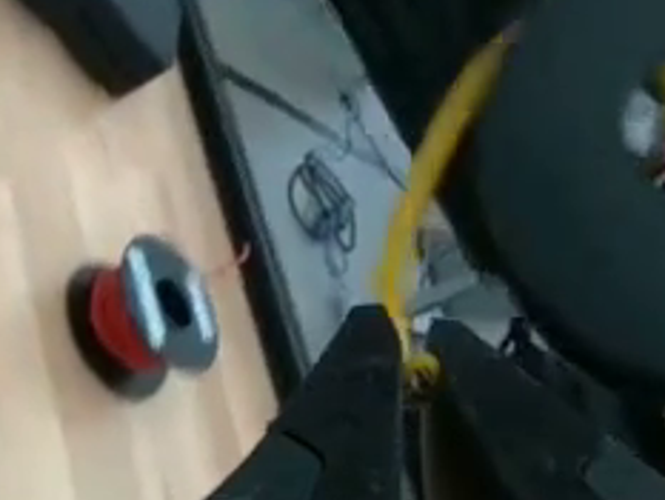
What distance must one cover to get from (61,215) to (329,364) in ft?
1.176

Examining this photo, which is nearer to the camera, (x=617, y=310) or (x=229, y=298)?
(x=617, y=310)

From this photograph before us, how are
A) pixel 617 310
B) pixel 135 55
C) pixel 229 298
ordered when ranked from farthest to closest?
pixel 229 298 > pixel 135 55 > pixel 617 310

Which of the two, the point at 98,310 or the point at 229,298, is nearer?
the point at 98,310

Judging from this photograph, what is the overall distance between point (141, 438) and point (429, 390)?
0.344 metres

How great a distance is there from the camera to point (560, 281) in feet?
0.405

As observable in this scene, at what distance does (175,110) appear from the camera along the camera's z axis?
1.874 feet

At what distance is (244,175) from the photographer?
0.579m

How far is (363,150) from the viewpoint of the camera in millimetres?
3413

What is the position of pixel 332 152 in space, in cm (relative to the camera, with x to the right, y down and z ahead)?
(-0.2, -33.1, 312.1)

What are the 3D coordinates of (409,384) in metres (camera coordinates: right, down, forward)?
(0.007, 0.013, 0.091)

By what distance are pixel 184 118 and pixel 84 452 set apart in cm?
26.0

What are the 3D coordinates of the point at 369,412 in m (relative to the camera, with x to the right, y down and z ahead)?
(0.003, 0.014, 0.080)

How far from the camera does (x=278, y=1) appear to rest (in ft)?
10.708

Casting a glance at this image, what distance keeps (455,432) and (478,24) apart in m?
0.093

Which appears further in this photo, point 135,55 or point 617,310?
point 135,55

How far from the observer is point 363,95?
12.174ft

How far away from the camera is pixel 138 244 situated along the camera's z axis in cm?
41.3

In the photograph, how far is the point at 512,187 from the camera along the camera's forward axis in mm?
128

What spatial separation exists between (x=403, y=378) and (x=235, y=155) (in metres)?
0.497

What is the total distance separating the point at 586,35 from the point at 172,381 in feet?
1.174

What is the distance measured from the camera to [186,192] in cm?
54.3

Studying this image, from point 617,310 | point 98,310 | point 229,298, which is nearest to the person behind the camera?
point 617,310
